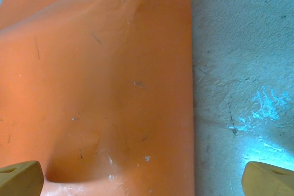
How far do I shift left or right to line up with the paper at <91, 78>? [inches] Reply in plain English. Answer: For the fingers to line up with the paper at <91, 78>, the hand should shift 0.9in left.
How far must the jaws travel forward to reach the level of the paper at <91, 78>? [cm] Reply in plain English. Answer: The axial distance from the jaws to the paper at <91, 78> is 1.1cm.
